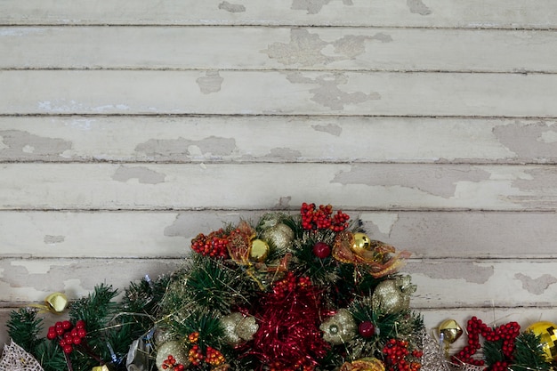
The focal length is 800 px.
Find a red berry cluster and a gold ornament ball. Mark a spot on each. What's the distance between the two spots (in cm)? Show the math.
Red berry cluster: at (489, 336), depth ~ 116.5 cm
Gold ornament ball: at (278, 236), depth ~ 105.0 cm
Difference in the image plane ~ 34.5 cm
Depth difference = 116.5 - 105.0 = 11.5 cm
Straight-line distance = sqrt(difference in the image plane**2 + depth difference**2) = sqrt(34.5**2 + 11.5**2) = 36.4 cm
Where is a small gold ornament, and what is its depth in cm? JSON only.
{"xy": [392, 295], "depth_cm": 102.7}
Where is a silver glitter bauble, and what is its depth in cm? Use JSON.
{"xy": [339, 327], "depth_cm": 100.1}
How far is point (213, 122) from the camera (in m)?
1.16
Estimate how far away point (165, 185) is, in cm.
116.2
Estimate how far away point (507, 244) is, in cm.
118.3
